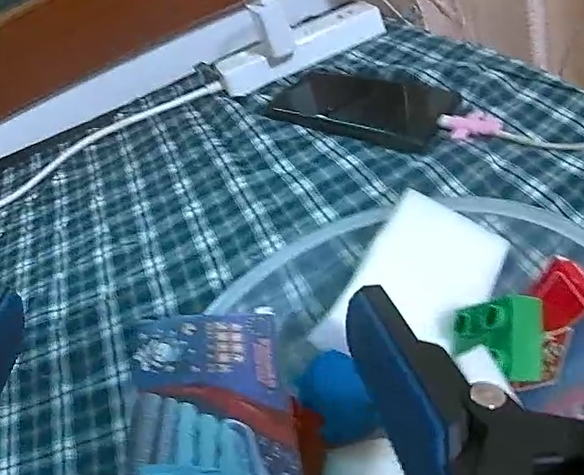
Can you measure the point at (215, 356) to the point at (412, 431)? Report lengths in inches. Just the number.
4.9
Can you measure the point at (521, 171) to the point at (283, 376)? Report lengths in inches. Just the number.
7.9
Can you measure the point at (96, 163) to the point at (152, 333)? Report lengths in inches. Just the number.
12.7
Does the gap between the lens and the point at (152, 333) exceed 3 inches? (yes/no)
Yes.
So how far away from us is the point at (521, 171) in this picture? Report lengths in inches. Just the number.
11.7
